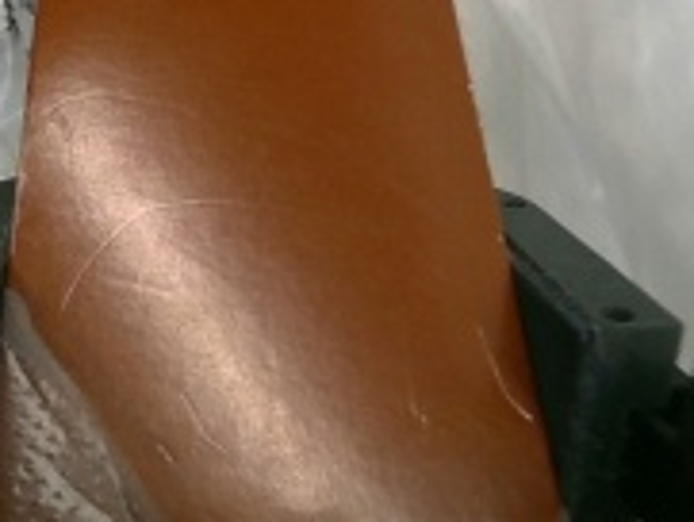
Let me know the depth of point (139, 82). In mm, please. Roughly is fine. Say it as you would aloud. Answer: ninety-two millimetres
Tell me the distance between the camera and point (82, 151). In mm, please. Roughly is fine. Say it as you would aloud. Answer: eighty-seven millimetres
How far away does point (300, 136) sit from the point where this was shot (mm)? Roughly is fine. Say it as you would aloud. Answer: ninety-three millimetres
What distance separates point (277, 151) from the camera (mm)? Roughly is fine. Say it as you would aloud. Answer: ninety-one millimetres
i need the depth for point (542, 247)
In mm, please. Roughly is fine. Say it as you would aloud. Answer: ninety-two millimetres
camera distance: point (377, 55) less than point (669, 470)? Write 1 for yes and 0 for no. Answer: 0
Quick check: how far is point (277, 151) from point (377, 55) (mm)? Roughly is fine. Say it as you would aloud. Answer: nineteen millimetres
